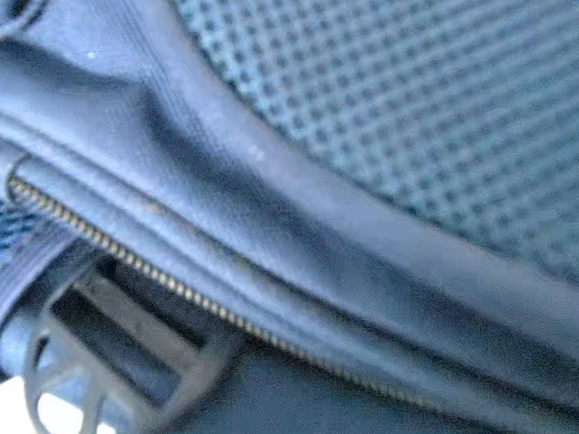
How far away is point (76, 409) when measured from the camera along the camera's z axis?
7.3 cm

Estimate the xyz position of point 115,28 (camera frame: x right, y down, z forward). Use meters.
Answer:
(-0.030, -0.030, 0.052)

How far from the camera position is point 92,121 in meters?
0.052

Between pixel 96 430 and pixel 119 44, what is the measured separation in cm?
7.2

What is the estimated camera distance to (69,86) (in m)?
0.052

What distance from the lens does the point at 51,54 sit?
0.175 feet

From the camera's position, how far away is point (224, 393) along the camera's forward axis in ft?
0.240

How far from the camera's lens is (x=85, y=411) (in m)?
0.069

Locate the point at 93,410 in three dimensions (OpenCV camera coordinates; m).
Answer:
(-0.042, 0.038, 0.069)

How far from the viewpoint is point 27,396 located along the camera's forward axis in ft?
0.232

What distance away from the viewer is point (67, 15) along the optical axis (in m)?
0.052

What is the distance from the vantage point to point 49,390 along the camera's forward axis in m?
0.070

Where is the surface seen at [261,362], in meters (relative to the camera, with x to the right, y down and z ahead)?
(-0.007, 0.030, 0.078)
